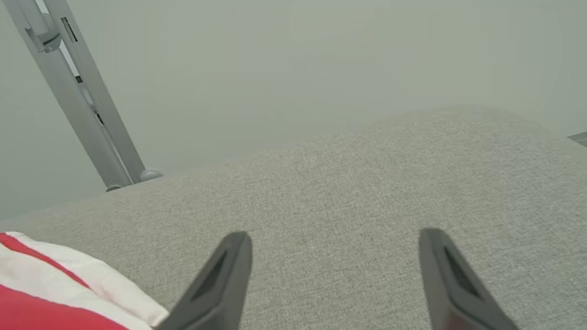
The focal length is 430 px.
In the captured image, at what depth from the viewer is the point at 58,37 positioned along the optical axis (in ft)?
2.151

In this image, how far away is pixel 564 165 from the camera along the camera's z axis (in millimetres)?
306

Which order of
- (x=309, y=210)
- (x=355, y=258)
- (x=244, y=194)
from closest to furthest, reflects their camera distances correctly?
(x=355, y=258) < (x=309, y=210) < (x=244, y=194)

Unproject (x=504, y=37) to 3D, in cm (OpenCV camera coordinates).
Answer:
(37.8, -22.7, 75.9)

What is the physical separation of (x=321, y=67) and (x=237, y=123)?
0.171 m

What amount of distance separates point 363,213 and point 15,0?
600 millimetres

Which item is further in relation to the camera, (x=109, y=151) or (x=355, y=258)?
(x=109, y=151)

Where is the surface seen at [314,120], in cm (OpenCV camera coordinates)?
(3.9, -7.8, 77.0)

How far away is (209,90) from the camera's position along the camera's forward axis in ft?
2.369

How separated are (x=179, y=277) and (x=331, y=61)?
538 millimetres

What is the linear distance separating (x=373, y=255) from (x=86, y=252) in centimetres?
21.7

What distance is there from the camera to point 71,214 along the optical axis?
400 millimetres

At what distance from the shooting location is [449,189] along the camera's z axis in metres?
0.298

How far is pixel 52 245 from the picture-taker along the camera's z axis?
306 millimetres

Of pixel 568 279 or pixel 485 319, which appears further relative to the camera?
pixel 568 279

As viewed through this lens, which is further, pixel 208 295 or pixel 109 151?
pixel 109 151

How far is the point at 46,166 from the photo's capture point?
28.28 inches

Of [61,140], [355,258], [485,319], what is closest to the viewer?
[485,319]

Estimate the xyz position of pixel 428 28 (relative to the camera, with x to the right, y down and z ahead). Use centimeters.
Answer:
(22.9, -23.0, 73.3)

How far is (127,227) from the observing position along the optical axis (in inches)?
13.52

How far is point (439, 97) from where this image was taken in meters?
0.786

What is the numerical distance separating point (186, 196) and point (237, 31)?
390mm

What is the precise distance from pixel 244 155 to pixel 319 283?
0.226m
